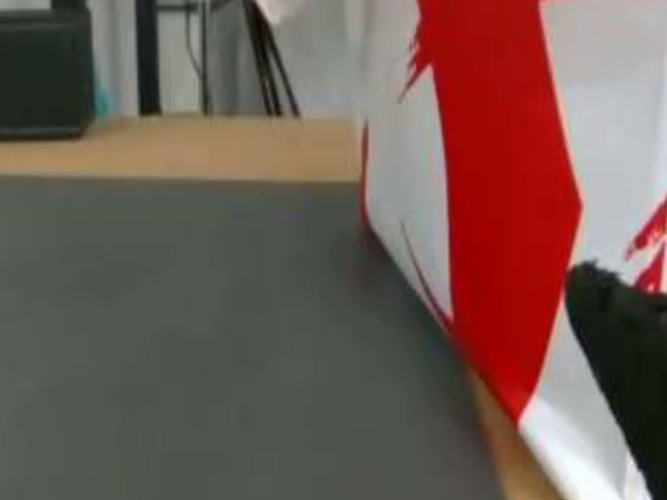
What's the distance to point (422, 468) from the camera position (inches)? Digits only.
10.6
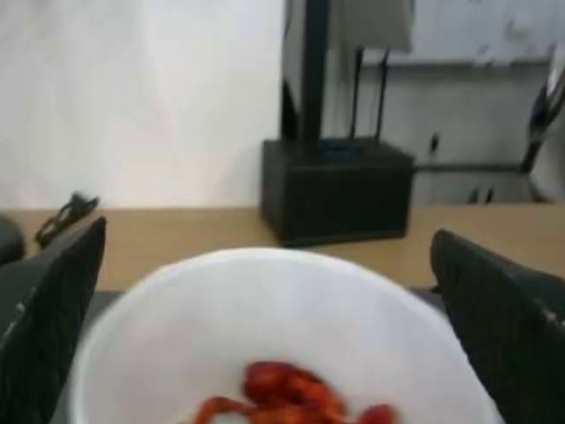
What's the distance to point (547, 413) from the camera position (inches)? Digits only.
3.5
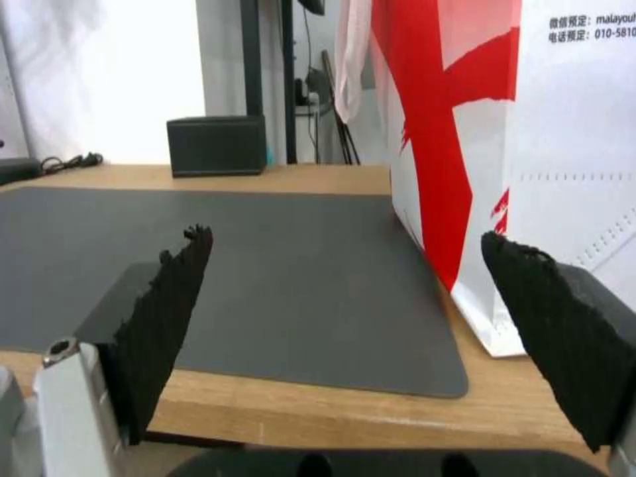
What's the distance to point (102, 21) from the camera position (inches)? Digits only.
32.2
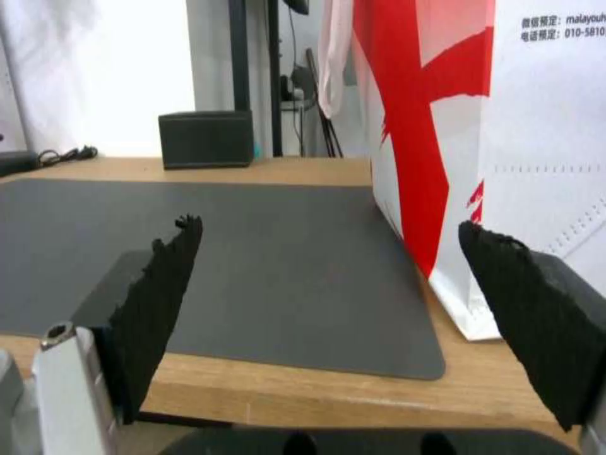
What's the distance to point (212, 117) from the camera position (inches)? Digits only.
27.8
